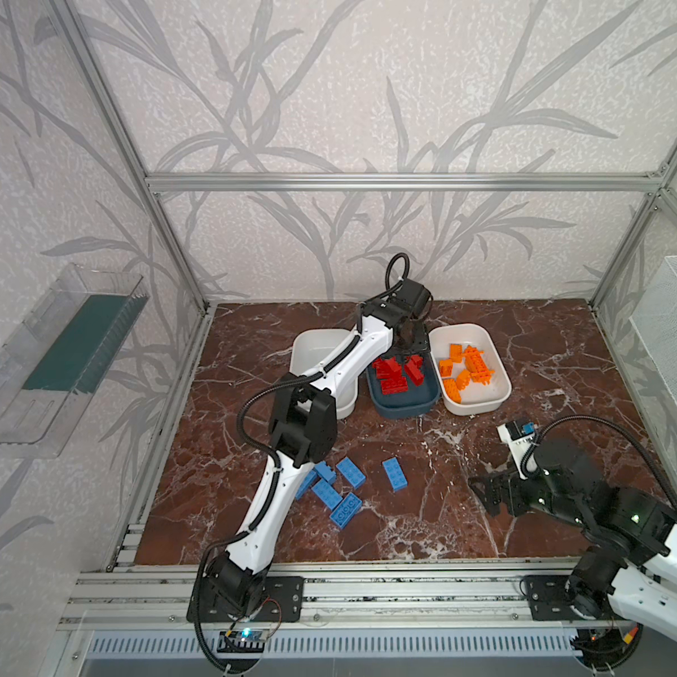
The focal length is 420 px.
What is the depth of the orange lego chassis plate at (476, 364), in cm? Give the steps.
Real size ~ 11.2 cm
Opposite edges: (466, 345), (487, 384)
Apparent size = sqrt((487 - 466)**2 + (384 - 345)**2) = 44 px
Distance = focal length * real size / apparent size = 420 * 11.2 / 44 = 106.9 cm
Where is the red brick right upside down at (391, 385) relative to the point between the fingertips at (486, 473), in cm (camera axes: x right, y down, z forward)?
-16.8, -13.1, 26.3
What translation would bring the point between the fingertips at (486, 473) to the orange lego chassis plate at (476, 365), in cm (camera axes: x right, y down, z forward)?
4.4, -18.0, 27.8
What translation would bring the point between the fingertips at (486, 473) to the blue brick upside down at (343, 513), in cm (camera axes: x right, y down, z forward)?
-26.7, 10.4, 7.7
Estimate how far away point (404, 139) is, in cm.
91.0
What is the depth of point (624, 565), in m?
0.652
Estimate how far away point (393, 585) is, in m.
0.772
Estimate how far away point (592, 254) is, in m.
1.150
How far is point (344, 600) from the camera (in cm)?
76.2
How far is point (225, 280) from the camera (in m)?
1.213
